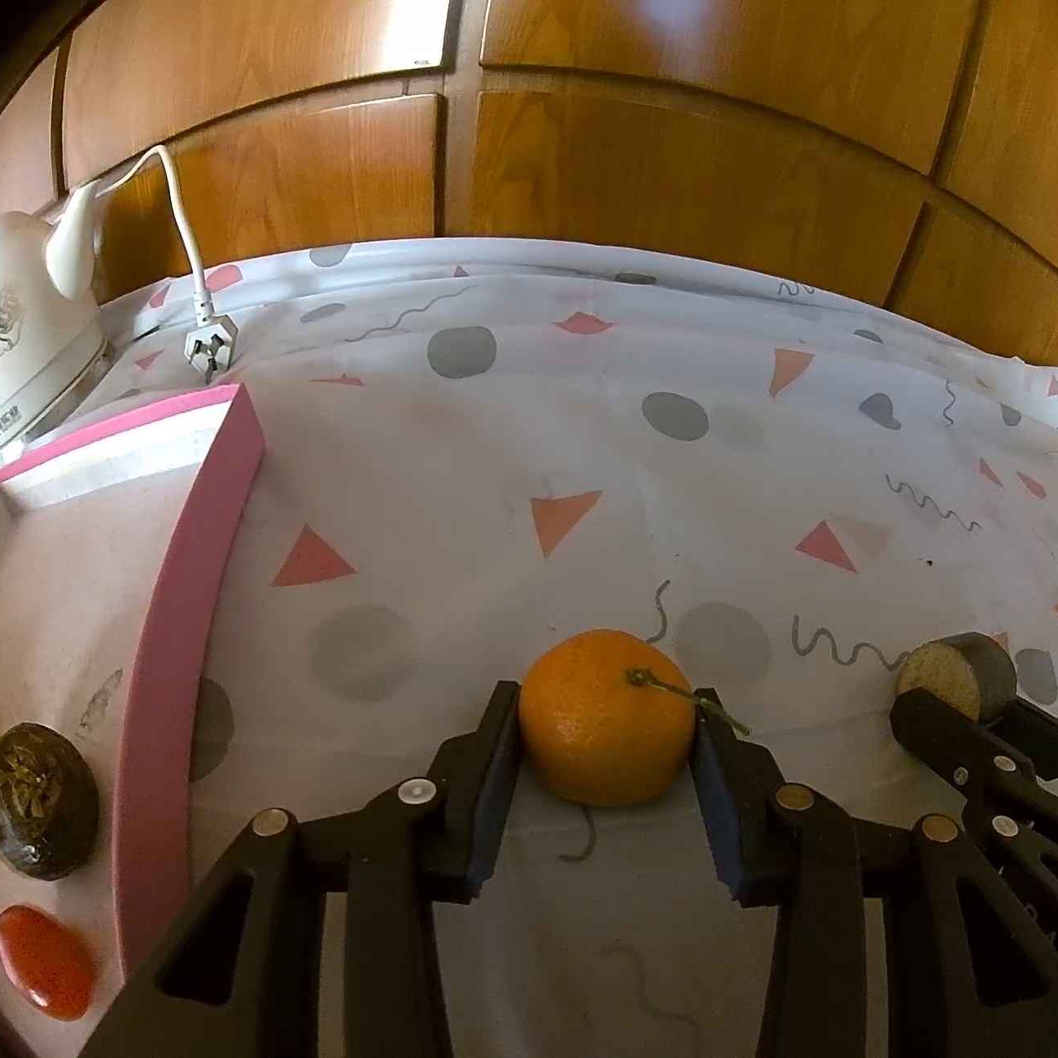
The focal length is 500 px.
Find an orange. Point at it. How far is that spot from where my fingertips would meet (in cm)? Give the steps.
Where the fingertips would meet: pixel (601, 697), depth ≈ 13.1 cm
Orange: pixel (605, 740), depth ≈ 9.4 cm
Forward = object depth - fingertip depth = 9.4 - 13.1 = -3.7 cm
Right of the fingertips ≈ 0.1 cm
Down from the fingertips ≈ -0.1 cm
Straight-line distance = √(forward² + right² + down²) = √((-3.7)² + 0.1² + (-0.1)²) = 3.7 cm
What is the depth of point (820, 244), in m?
0.318
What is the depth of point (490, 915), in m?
0.085
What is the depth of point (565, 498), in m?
0.170
